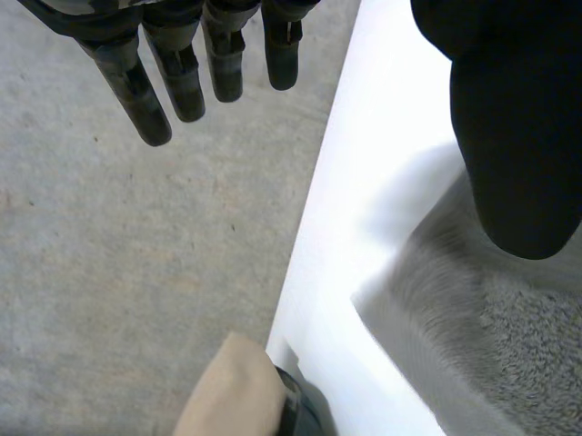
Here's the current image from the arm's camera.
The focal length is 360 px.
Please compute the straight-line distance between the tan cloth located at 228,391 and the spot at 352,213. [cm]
Approximately 20.1 cm.
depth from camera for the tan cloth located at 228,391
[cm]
Approximately 30.5 cm.
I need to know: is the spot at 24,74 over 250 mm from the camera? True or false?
True.
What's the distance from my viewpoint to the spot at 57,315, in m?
Approximately 0.503 m.
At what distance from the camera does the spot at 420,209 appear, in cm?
Approximately 24.5 cm.
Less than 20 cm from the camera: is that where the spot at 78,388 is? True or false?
False.
